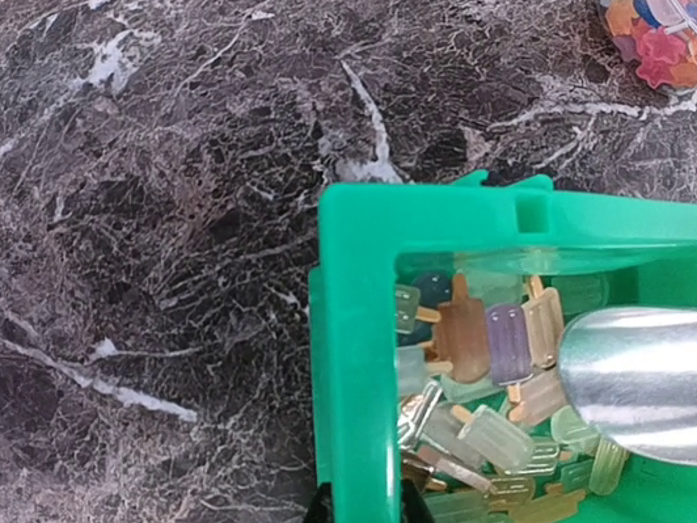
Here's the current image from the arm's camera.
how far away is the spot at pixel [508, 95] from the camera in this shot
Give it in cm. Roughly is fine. 18cm
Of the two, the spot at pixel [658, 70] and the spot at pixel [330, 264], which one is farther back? The spot at pixel [658, 70]
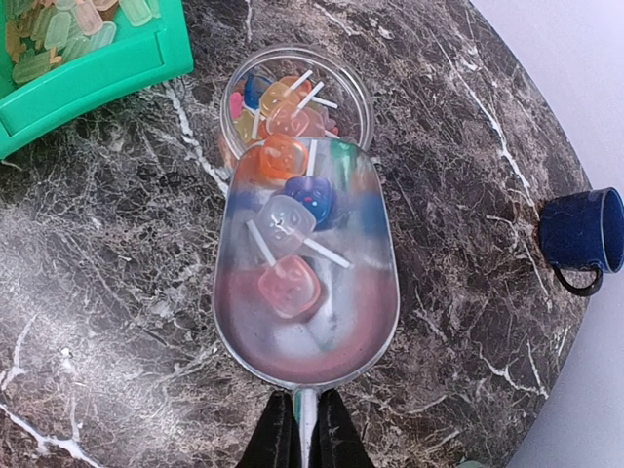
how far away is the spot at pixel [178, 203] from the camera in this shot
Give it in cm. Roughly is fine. 20cm
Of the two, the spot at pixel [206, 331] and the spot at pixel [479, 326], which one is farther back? The spot at pixel [479, 326]
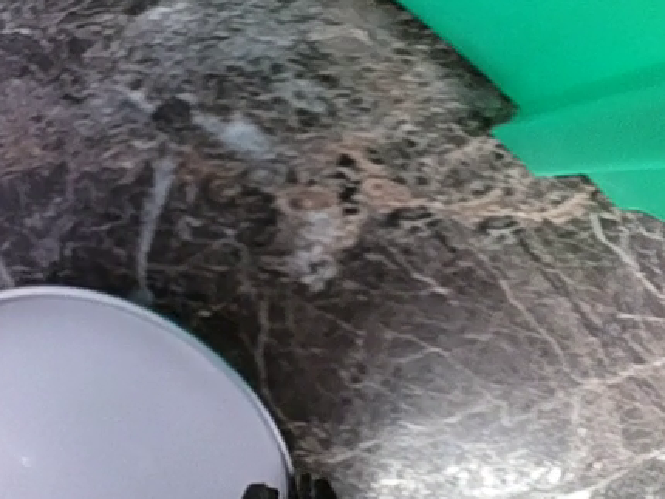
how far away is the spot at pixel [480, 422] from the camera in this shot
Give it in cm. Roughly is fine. 11cm
